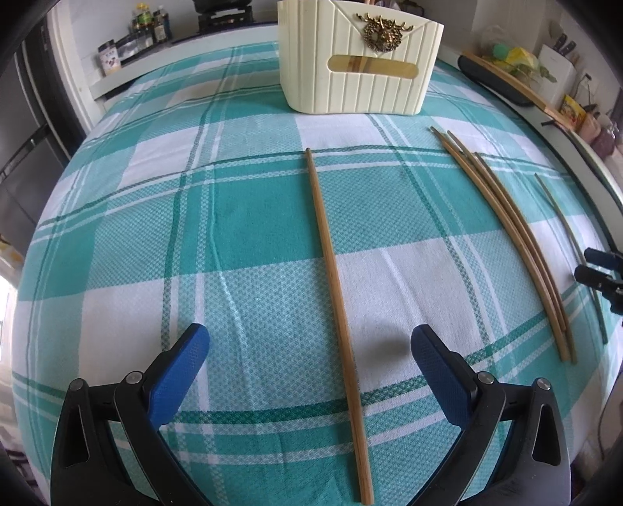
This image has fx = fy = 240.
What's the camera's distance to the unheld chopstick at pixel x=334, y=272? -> 12.8 centimeters
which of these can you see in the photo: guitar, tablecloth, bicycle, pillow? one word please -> tablecloth
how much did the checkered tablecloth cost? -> can't tell from the photo
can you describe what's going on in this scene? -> a dark two-fingered gripper with blue pads is reaching over a table covered in a teal and white checkered cloth. one thin wooden stick lies by itself in the middle, with more sticks off to the right and a cream container at the back. there's a cluttered counter in the background.
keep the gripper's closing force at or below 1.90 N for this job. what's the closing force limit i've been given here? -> the closing force limit is 1.90 N.
